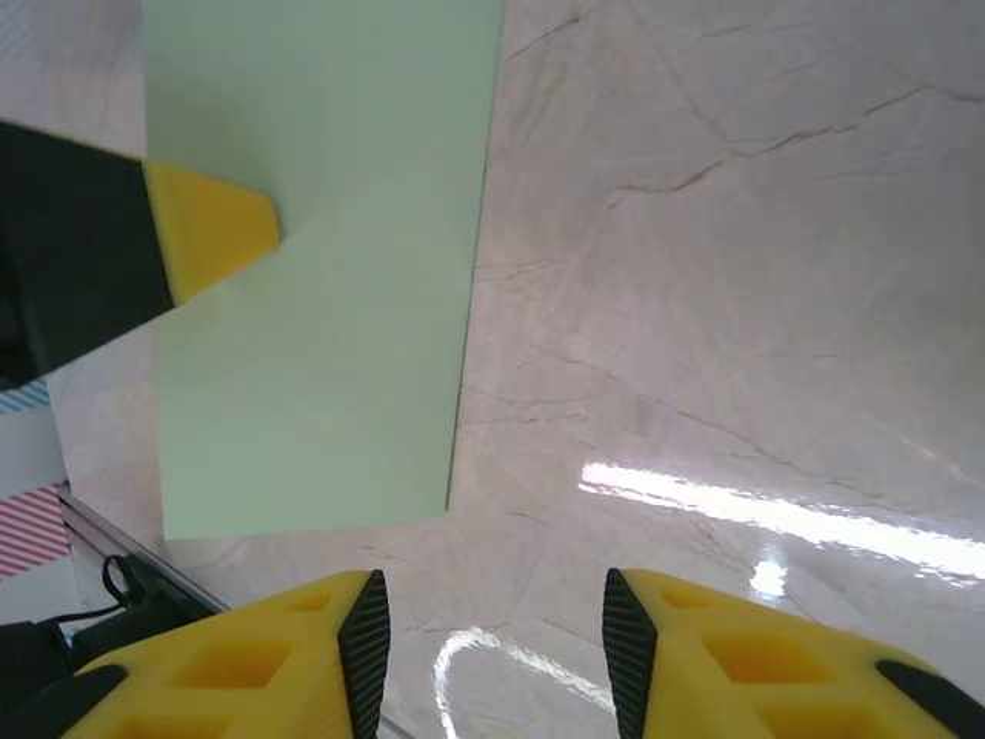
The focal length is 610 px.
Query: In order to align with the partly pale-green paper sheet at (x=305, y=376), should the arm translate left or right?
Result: Left.
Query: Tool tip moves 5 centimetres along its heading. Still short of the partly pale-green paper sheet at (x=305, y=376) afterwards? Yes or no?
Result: Yes.
